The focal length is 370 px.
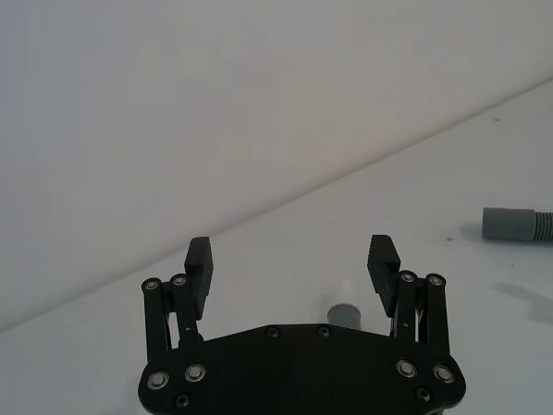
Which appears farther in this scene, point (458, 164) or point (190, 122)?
point (458, 164)

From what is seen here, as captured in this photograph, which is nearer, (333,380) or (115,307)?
(333,380)

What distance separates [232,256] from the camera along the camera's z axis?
350 mm

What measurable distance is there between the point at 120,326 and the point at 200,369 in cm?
22.3

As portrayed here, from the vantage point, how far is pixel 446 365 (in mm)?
102

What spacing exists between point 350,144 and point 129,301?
308mm

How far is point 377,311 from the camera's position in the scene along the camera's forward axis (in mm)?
284

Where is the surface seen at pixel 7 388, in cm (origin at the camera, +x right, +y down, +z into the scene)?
(-19.1, 12.9, 25.7)

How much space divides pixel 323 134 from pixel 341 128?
0.028m

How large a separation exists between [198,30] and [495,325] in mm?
326

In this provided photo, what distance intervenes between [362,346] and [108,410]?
0.209 meters

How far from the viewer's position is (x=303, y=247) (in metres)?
0.351

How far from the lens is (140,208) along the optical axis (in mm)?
338

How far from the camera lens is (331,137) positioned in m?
0.433

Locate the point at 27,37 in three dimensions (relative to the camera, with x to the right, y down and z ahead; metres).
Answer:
(-0.165, -0.113, 0.239)

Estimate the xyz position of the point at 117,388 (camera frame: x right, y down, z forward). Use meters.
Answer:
(-0.110, 0.125, 0.250)

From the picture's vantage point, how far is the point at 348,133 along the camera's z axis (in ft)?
1.461

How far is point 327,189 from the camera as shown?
1.407 feet

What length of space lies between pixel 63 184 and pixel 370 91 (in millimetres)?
341

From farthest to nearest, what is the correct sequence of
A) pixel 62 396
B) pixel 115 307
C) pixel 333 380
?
pixel 115 307 > pixel 62 396 > pixel 333 380

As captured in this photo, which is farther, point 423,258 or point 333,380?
point 423,258

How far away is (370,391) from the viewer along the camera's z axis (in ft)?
0.310

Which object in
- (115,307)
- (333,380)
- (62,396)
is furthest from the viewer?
(115,307)
